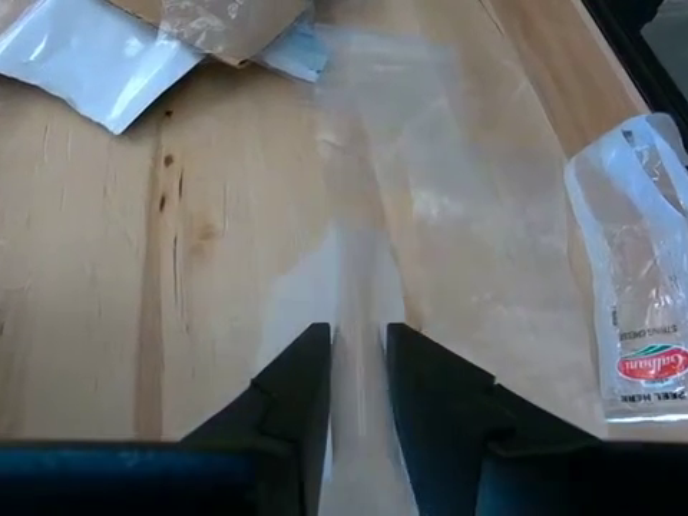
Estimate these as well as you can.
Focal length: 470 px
To bring the fingertips to the red logo, the gripper must move 101mm right, 26mm down and 32mm forward.
